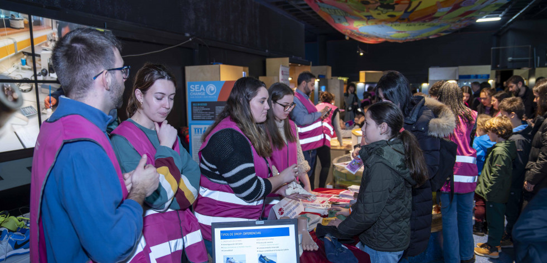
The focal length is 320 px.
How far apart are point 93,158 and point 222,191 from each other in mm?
856

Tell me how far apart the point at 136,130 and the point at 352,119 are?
9.80m

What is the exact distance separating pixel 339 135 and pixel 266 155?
12.0 feet

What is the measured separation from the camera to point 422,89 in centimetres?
1394

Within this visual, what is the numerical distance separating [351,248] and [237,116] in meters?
0.93

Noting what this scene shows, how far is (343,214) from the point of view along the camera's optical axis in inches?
82.0

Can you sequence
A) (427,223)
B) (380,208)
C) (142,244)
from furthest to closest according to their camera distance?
1. (427,223)
2. (380,208)
3. (142,244)

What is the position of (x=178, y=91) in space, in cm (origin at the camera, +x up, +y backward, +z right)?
(60, -488, -143)

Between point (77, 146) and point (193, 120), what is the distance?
3.54 metres

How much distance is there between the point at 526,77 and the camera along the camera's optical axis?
10164 millimetres

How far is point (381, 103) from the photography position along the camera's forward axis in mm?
1826

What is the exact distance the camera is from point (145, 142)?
143 centimetres

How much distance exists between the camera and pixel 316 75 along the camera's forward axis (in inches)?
448

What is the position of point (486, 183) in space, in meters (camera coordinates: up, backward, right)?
(-0.58, -3.54, 2.34)

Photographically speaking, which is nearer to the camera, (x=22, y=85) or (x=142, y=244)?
(x=142, y=244)

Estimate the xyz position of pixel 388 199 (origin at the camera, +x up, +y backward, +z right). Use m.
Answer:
(-0.36, -1.73, 0.62)

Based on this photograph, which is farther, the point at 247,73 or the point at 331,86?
the point at 331,86

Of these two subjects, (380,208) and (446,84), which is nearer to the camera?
(380,208)

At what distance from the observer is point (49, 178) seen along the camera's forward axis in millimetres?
953

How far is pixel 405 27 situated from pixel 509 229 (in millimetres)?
2811

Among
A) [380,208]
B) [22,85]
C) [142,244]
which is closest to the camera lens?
[142,244]

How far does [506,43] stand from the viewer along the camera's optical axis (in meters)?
12.6

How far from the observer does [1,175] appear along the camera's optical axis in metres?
2.62
